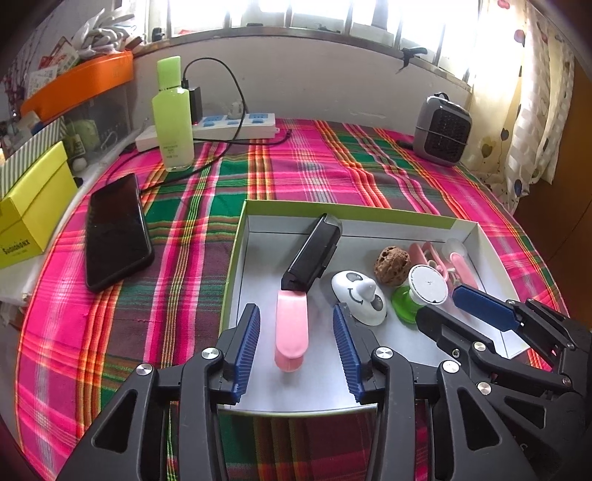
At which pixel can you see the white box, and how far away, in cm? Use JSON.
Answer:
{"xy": [370, 217], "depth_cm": 18.5}

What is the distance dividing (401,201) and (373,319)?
0.179 meters

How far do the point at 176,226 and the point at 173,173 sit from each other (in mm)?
111

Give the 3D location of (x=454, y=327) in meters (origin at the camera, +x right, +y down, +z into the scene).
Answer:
(0.085, 0.041, 0.096)

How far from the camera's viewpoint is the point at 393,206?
0.801 ft

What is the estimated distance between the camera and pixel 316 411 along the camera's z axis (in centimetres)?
10.6

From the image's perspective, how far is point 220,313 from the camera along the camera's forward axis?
0.478ft

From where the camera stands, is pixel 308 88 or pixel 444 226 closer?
pixel 444 226

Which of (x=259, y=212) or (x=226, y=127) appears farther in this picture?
(x=226, y=127)

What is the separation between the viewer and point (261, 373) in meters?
0.122

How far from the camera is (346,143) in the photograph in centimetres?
35.7

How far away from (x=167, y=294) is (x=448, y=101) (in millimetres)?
517

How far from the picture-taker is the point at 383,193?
0.854 ft

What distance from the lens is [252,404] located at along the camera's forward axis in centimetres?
10.9

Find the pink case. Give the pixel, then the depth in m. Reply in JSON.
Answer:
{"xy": [291, 329], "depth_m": 0.120}

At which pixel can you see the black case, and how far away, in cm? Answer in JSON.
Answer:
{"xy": [313, 254], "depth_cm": 15.1}

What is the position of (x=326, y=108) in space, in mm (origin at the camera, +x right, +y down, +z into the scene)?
(77, -355, 484)

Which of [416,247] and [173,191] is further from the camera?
[173,191]

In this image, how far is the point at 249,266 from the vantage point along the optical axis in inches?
6.75

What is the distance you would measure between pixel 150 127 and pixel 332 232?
16.42 inches
